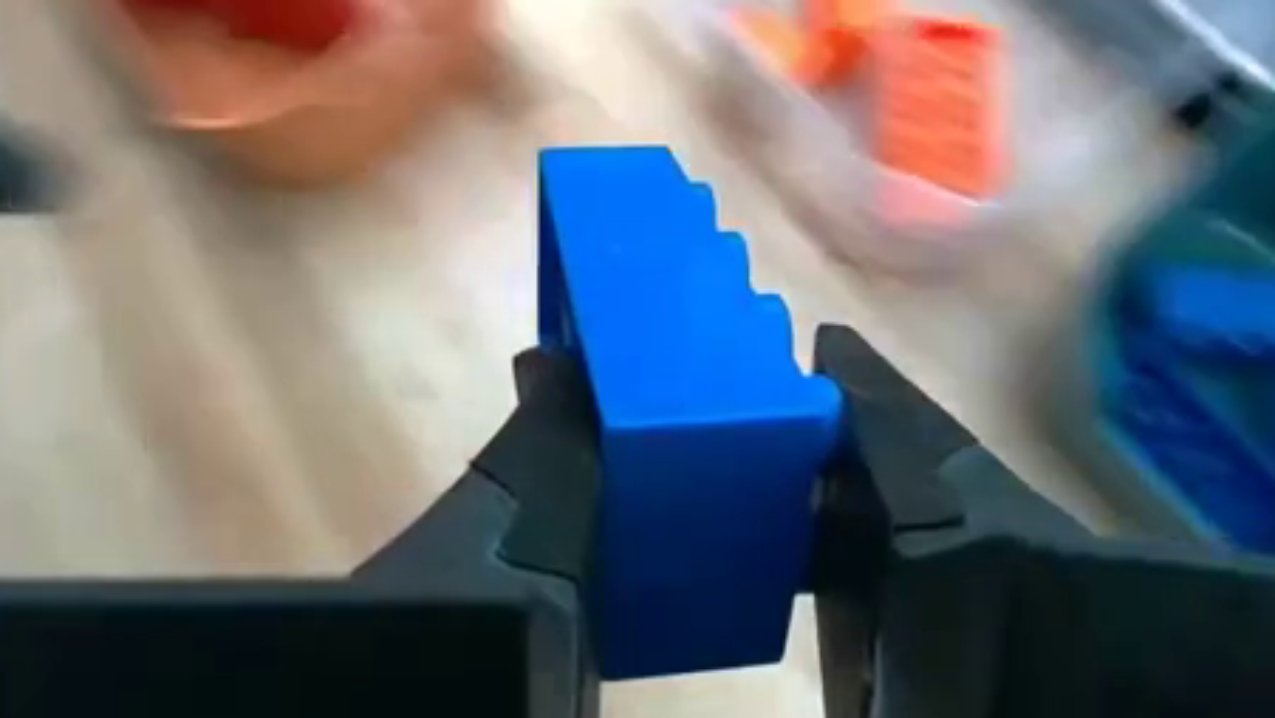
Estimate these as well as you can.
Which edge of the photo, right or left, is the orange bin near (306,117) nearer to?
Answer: left
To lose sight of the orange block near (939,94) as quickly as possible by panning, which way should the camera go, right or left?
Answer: left
